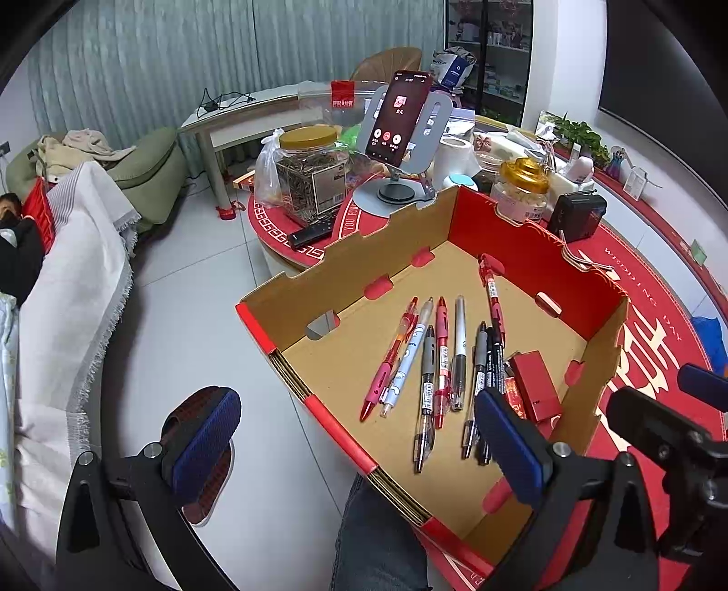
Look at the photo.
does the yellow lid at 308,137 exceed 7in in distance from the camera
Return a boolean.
true
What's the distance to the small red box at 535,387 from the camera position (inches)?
8.3in
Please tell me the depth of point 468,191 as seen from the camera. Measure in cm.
30.1cm
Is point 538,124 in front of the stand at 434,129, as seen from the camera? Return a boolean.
false
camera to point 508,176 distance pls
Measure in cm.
35.9cm
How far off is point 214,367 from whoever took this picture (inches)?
29.9in
